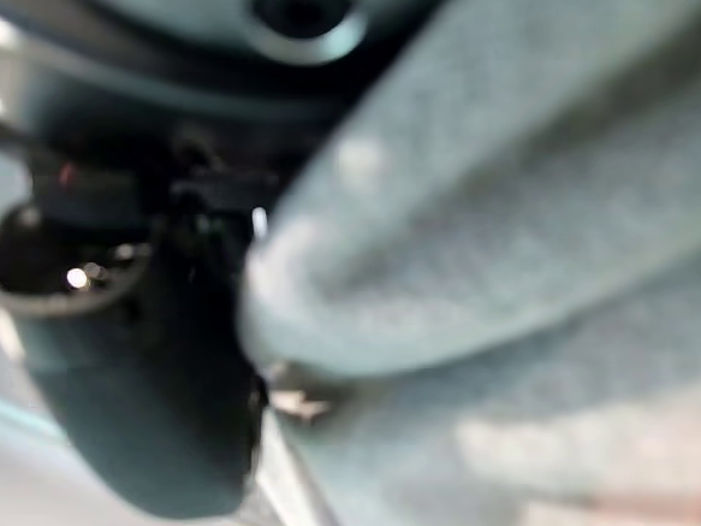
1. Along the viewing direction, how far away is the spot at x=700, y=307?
around 6.9 cm
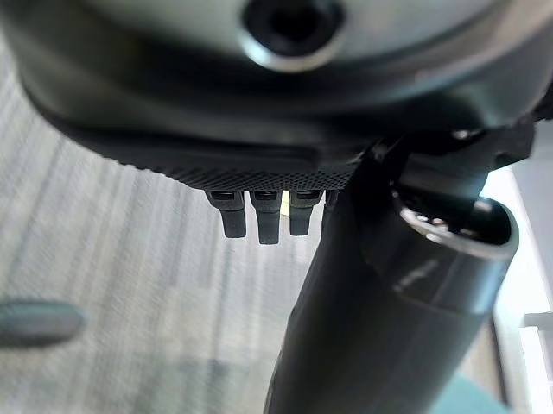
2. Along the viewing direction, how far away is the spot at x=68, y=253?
around 43.4 cm
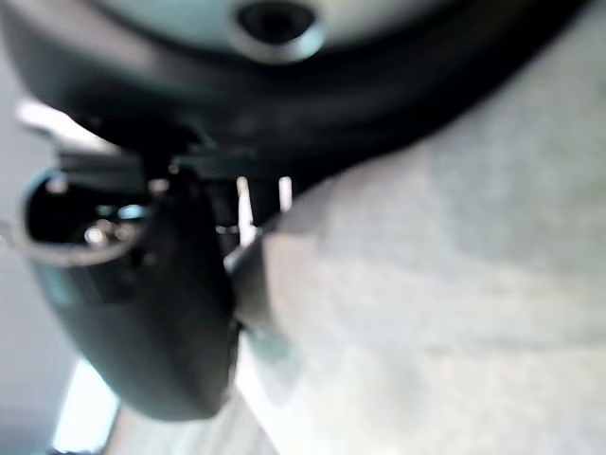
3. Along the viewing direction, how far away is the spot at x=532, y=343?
around 5.9 cm
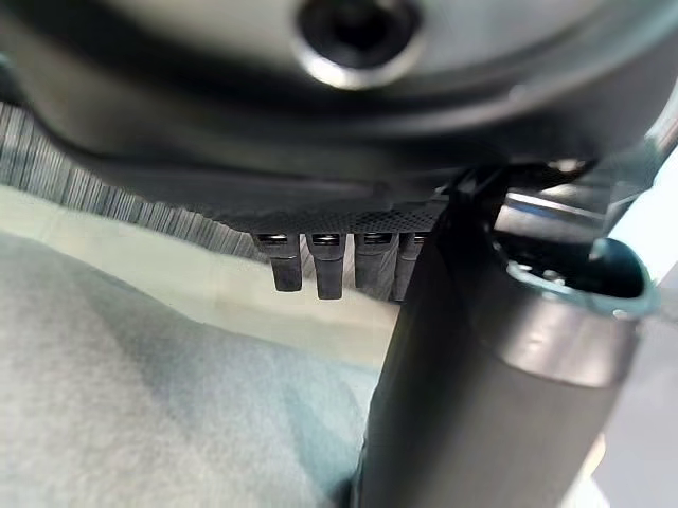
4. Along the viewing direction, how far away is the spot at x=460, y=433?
around 6.0 cm
